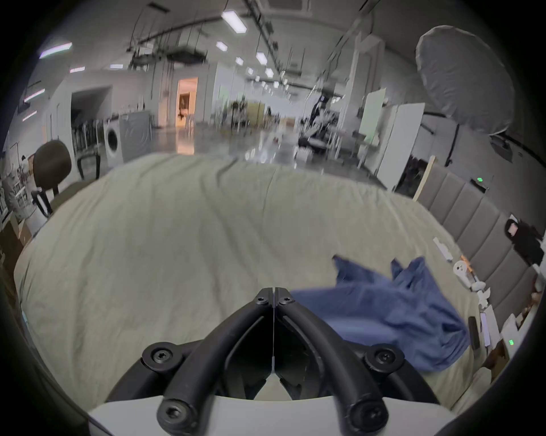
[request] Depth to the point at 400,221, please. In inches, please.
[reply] 22.7 inches.
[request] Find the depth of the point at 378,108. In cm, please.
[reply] 255.9 centimetres.
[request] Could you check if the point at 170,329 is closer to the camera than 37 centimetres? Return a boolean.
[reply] True
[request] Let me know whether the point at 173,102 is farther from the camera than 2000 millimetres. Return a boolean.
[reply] True
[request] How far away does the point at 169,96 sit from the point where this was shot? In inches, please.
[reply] 180.6 inches.
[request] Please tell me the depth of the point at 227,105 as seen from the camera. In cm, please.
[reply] 553.4 centimetres.
